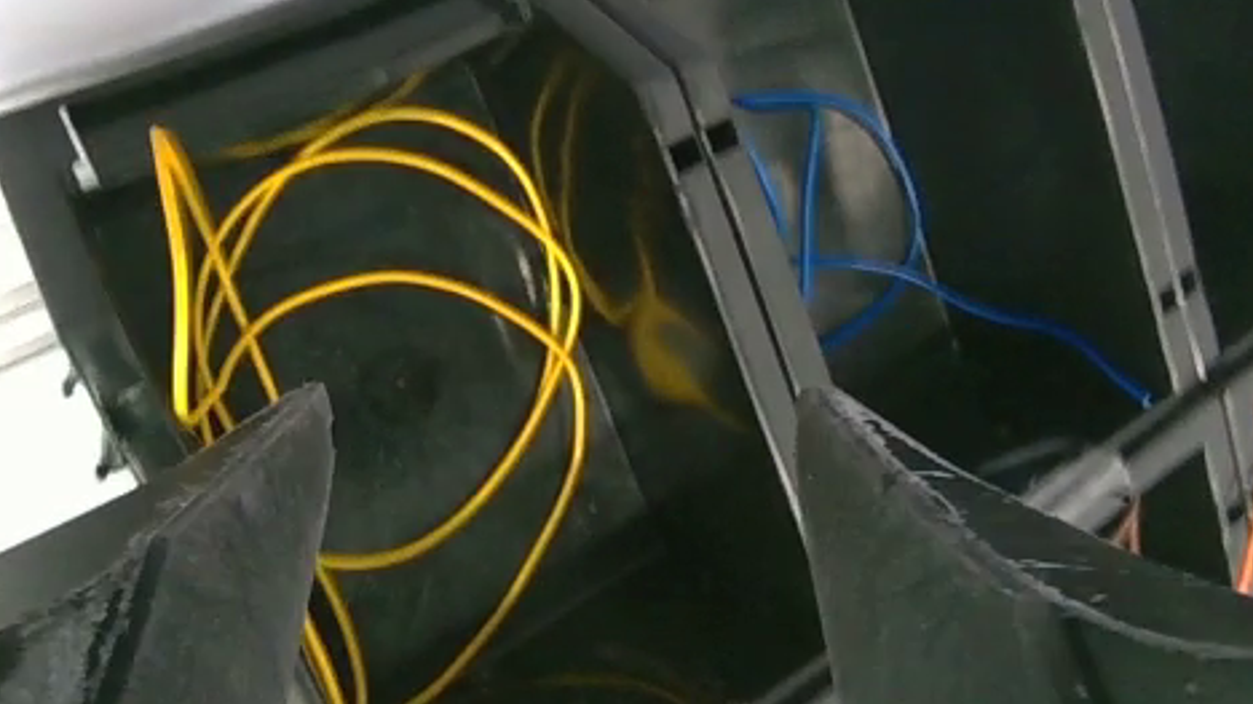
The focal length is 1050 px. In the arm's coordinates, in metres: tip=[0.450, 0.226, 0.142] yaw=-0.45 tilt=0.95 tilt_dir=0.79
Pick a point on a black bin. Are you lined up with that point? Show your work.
Black bin: pixel (659, 617)
Going straight down, the gripper lands at: (359, 361)
Gap right in the picture ≈ 0.072 m
Gap up in the picture ≈ -0.067 m
Picture right, in the arm's axes = (cos(yaw), sin(yaw)) = (cos(-0.45), sin(-0.45)) = (0.900, -0.435)
Picture up, in the arm's axes = (-sin(yaw), cos(yaw)) = (0.435, 0.900)
Move = gap right × picture right + gap up × picture up = 0.072 × (0.900, -0.435) + (-0.067) × (0.435, 0.900) = (0.036, -0.092) m
Target = tip + move = (0.450, 0.226) + (0.036, -0.092) = (0.486, 0.134) m
Distance to move = √(0.036² + (-0.092)²) = 0.099 m
Lined up (within 0.02 m)? 0.099 ≥ 0.02, so no
